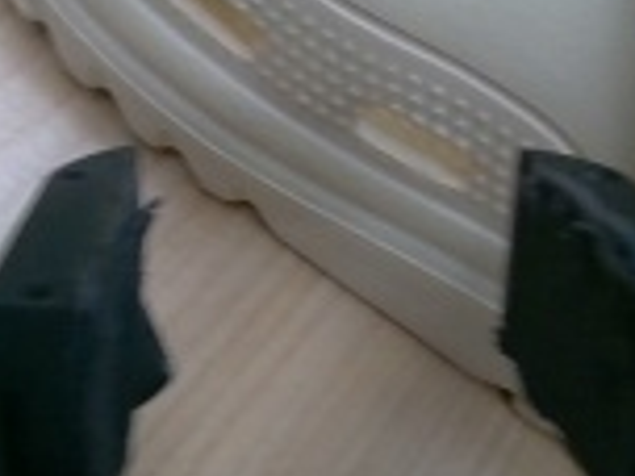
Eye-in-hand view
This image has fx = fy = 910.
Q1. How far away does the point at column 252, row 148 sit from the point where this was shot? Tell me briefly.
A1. In this image, the depth of the point at column 252, row 148 is roughly 0.147 metres.

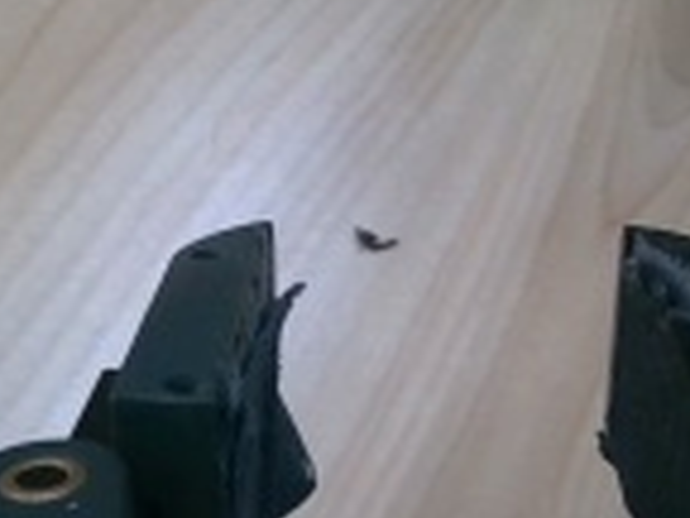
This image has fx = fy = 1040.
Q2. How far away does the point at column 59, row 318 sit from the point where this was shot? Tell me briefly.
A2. In this image, the depth of the point at column 59, row 318 is roughly 0.190 metres.

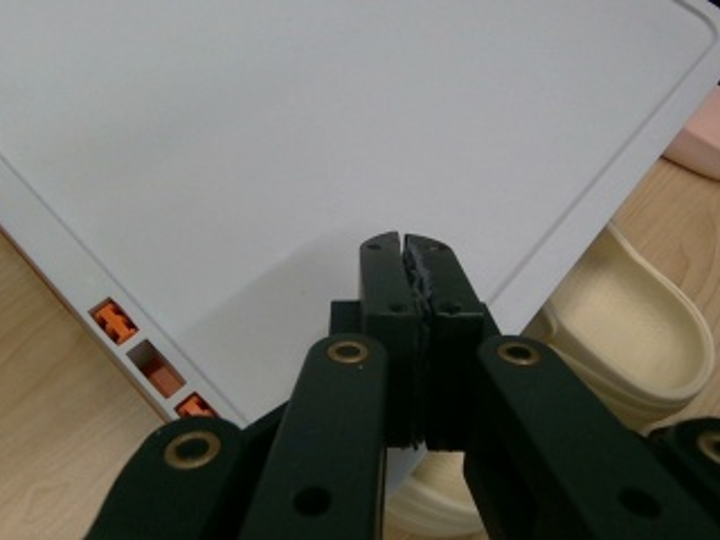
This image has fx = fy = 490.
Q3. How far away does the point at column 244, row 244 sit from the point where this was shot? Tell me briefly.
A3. In this image, the depth of the point at column 244, row 244 is roughly 0.129 metres.

